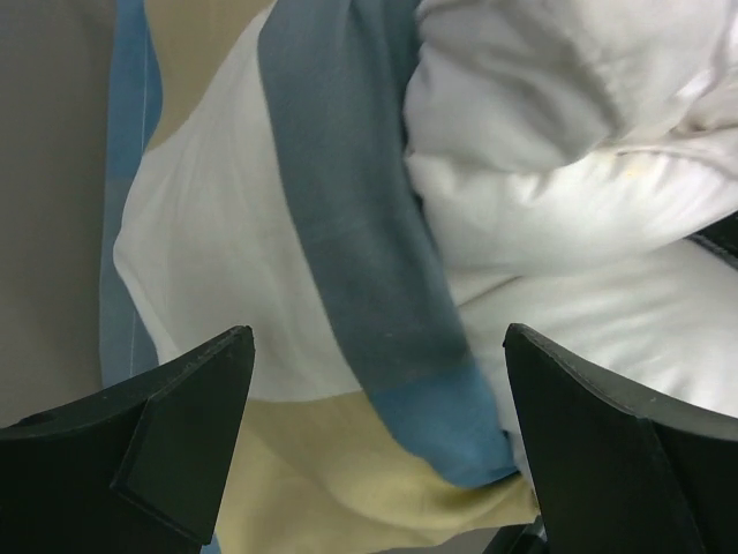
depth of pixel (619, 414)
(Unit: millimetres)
Pixel (619, 414) sits about 78mm away.

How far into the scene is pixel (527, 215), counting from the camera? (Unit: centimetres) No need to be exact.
Roughly 13cm from the viewpoint.

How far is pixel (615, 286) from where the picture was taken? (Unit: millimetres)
Around 158mm.

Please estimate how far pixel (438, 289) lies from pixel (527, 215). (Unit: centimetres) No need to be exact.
The distance is about 4cm.

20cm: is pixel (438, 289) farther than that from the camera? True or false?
false

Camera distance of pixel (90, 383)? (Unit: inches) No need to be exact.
11in from the camera.

